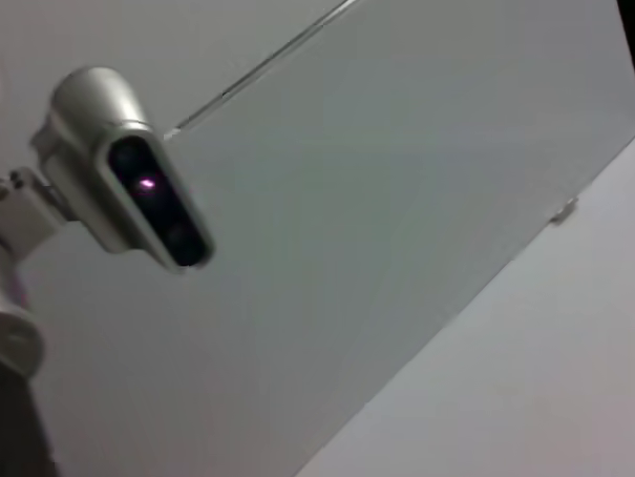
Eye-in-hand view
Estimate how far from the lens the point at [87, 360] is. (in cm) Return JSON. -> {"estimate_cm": 58.6}
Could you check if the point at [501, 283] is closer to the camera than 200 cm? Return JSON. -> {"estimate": true}
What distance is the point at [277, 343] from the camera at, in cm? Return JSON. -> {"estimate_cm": 68.6}
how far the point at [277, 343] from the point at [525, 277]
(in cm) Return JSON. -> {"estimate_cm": 34.1}
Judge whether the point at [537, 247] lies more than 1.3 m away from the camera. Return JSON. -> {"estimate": false}
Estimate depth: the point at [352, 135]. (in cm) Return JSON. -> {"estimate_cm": 67.7}
